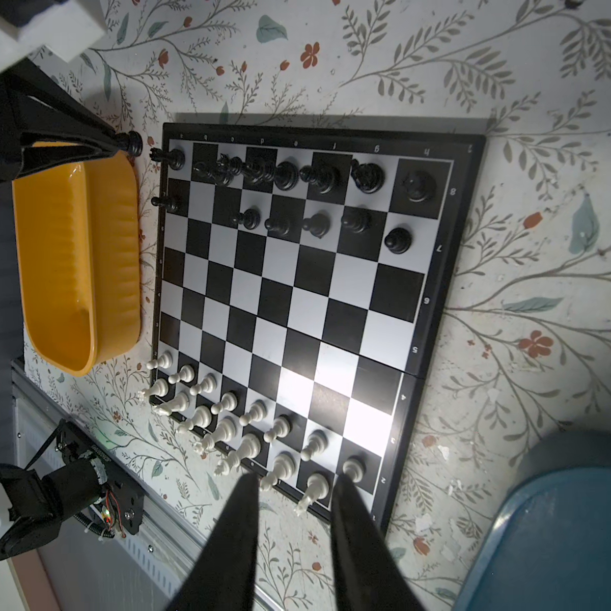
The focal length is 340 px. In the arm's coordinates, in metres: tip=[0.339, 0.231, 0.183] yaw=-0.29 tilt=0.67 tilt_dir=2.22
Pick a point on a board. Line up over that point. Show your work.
Board: at (304, 316)
Where the gripper would land: (419, 358)
Error right in the image: about -0.088 m
Error up in the image: about 0.020 m
Image right, in the arm's axes = (cos(yaw), sin(yaw)) = (cos(-0.29), sin(-0.29)) = (0.958, -0.286)
Image up, in the arm's axes = (-sin(yaw), cos(yaw)) = (0.286, 0.958)
Move = error right * image right + error up * image up = -0.088 * (0.958, -0.286) + 0.020 * (0.286, 0.958) = (-0.079, 0.044) m
Target = tip + move = (0.339, 0.231) + (-0.079, 0.044) = (0.260, 0.275) m
Distance to move = sqrt((-0.079)^2 + 0.044^2) = 0.090 m
Lined up already (within 0.02 m)? 0.090 >= 0.02, so no
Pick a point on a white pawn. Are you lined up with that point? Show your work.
White pawn: at (280, 425)
Where the gripper would land: (419, 358)
Error right in the image: about -0.109 m
Error up in the image: about -0.067 m
Image right, in the arm's axes = (cos(yaw), sin(yaw)) = (cos(-0.29), sin(-0.29)) = (0.958, -0.286)
Image up, in the arm's axes = (-sin(yaw), cos(yaw)) = (0.286, 0.958)
Move = error right * image right + error up * image up = -0.109 * (0.958, -0.286) + (-0.067) * (0.286, 0.958) = (-0.124, -0.033) m
Target = tip + move = (0.339, 0.231) + (-0.124, -0.033) = (0.215, 0.198) m
Distance to move = sqrt((-0.124)^2 + (-0.033)^2) = 0.128 m
Lined up (within 0.02 m)? 0.128 >= 0.02, so no
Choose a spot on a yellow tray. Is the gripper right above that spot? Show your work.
Yellow tray: at (101, 310)
Where the gripper would land: (419, 358)
Error right in the image: about -0.311 m
Error up in the image: about 0.014 m
Image right, in the arm's axes = (cos(yaw), sin(yaw)) = (cos(-0.29), sin(-0.29)) = (0.958, -0.286)
Image up, in the arm's axes = (-sin(yaw), cos(yaw)) = (0.286, 0.958)
Move = error right * image right + error up * image up = -0.311 * (0.958, -0.286) + 0.014 * (0.286, 0.958) = (-0.294, 0.102) m
Target = tip + move = (0.339, 0.231) + (-0.294, 0.102) = (0.045, 0.333) m
Distance to move = sqrt((-0.294)^2 + 0.102^2) = 0.311 m
Lined up (within 0.02 m)? 0.311 >= 0.02, so no
